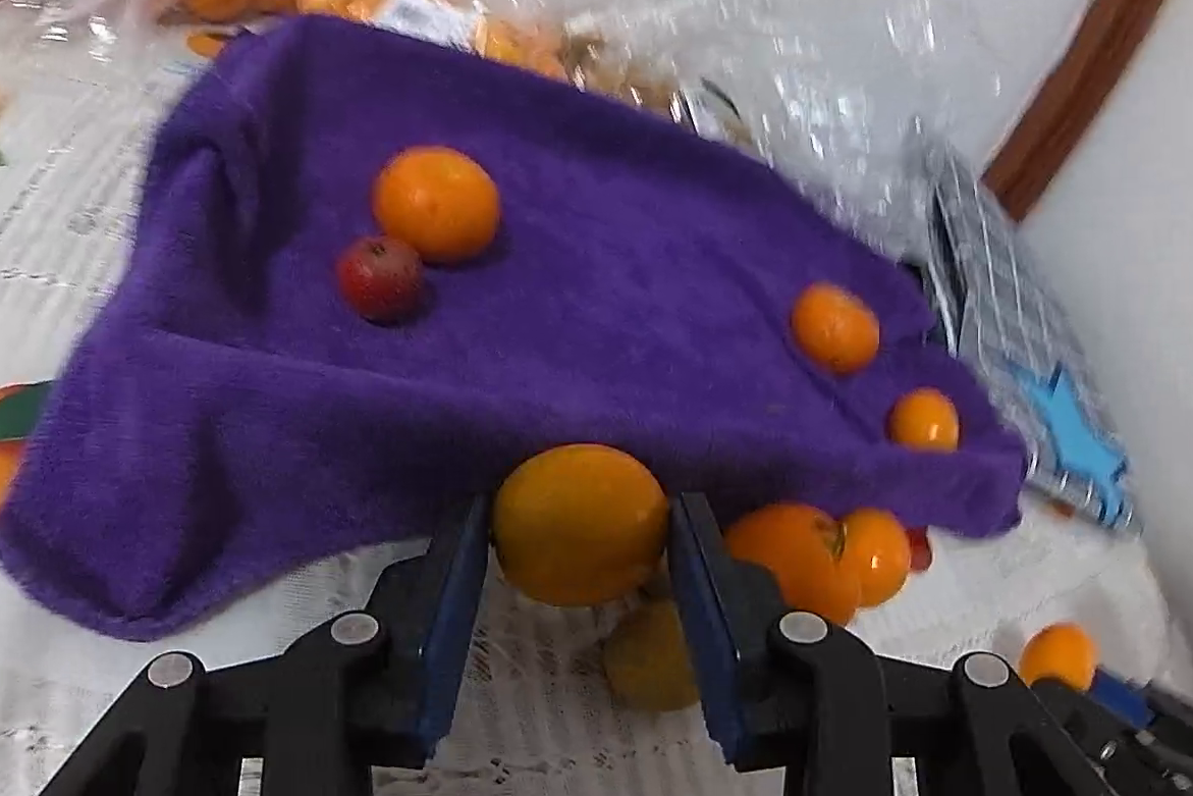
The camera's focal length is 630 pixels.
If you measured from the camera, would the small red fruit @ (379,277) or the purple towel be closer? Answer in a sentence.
Pretty sure it's the small red fruit.
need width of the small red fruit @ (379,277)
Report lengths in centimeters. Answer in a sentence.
I'd estimate 2.4 cm.
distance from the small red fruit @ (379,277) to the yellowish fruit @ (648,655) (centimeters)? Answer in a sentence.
My estimate is 11.8 cm.
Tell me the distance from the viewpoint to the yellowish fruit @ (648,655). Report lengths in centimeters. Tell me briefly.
12.2 cm, roughly.
